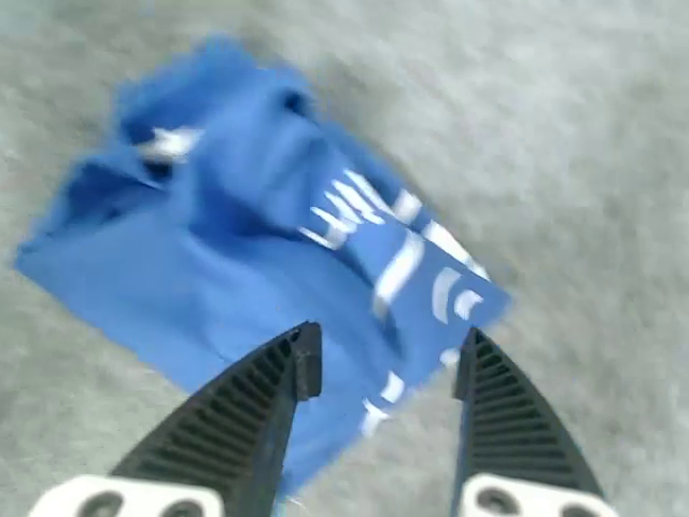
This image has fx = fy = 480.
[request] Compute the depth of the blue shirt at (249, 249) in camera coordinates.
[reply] It's 7 inches away.
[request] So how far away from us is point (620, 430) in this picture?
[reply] The depth is 10 inches.
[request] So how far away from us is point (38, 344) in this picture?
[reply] Close to 8 inches.
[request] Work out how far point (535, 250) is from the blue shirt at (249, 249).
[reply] That's roughly 5 inches.
